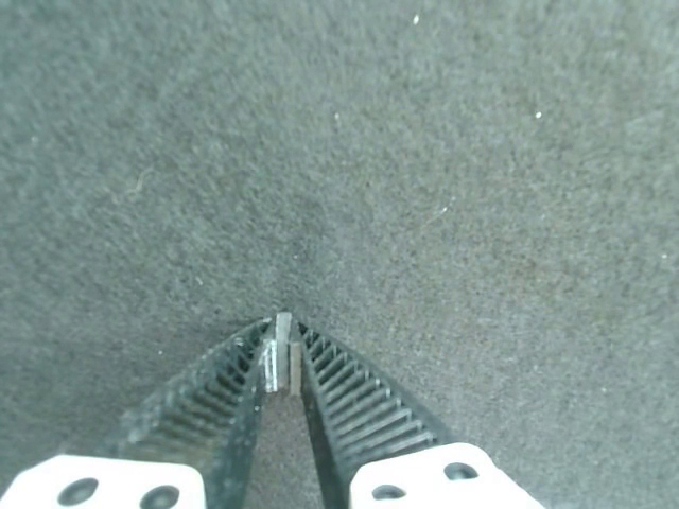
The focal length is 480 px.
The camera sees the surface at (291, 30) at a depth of 13 cm.
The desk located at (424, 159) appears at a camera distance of 14 cm.
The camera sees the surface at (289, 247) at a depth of 14 cm.
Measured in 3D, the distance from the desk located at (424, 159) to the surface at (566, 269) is 6 cm.
